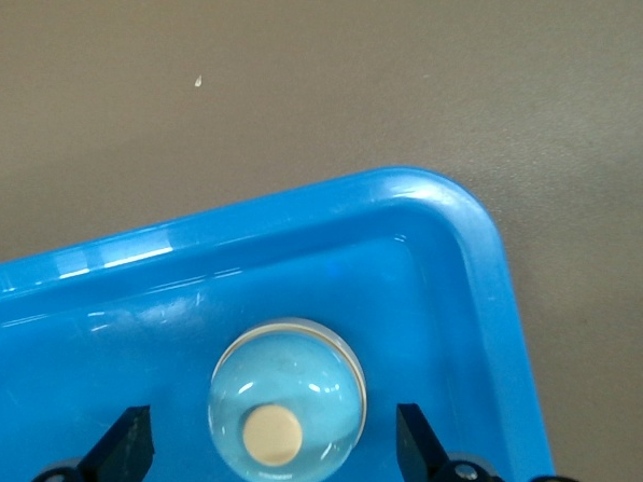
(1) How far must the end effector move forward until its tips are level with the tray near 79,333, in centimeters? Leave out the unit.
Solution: 3.0
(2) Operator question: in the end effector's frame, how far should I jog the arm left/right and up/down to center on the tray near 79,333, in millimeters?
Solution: 91 to the left; 23 up
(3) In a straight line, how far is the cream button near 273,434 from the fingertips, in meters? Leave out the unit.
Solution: 0.026
